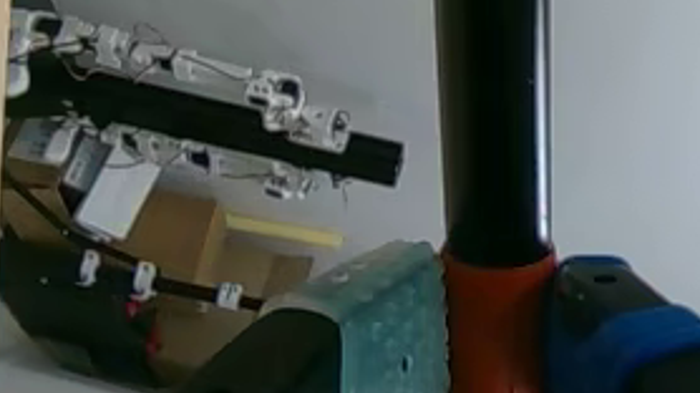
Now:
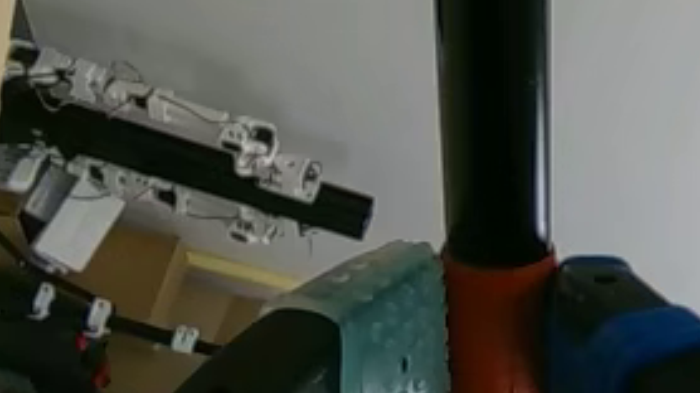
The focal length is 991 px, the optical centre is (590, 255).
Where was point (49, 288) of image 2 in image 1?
[93, 255]
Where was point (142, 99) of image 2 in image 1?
[166, 61]
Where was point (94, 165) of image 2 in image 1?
[127, 132]
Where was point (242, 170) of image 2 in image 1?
[271, 124]
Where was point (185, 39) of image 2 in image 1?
out of view
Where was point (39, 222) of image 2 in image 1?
[78, 193]
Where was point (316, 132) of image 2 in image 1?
[341, 79]
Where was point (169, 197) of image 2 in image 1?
[202, 159]
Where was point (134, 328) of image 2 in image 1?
[180, 289]
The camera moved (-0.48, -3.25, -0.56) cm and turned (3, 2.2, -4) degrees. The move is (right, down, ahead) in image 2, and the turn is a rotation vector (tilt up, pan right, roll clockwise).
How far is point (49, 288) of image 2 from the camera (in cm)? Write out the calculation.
Match in image 1: (93, 255)
Lens distortion: too large to triangulate
Estimated depth ≈ 165.5 cm
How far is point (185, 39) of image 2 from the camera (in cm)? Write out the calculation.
Match in image 1: out of view, so can't triangulate
Estimated depth ≈ 173.4 cm
